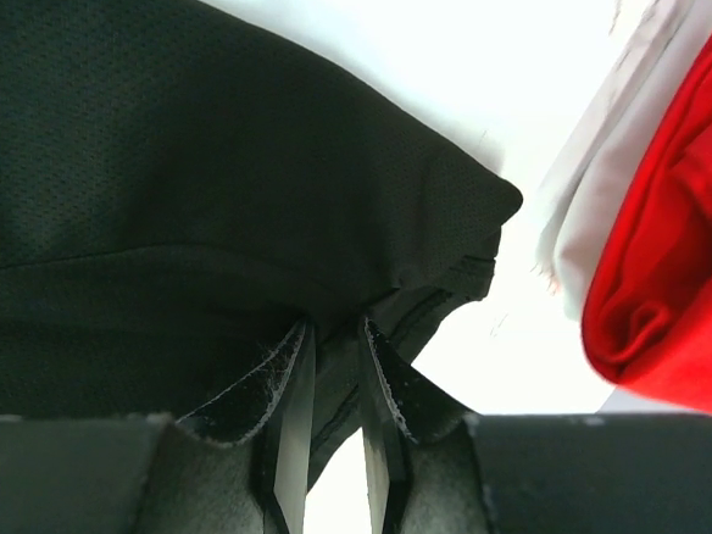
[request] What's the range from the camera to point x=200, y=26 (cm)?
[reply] 9.4 centimetres
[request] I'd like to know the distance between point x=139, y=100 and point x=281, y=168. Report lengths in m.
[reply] 0.037 metres
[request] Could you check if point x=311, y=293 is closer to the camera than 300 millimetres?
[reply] yep
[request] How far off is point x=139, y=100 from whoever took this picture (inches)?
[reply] 3.7 inches
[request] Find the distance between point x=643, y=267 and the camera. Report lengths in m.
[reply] 0.155 metres
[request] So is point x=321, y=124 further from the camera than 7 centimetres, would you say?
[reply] yep
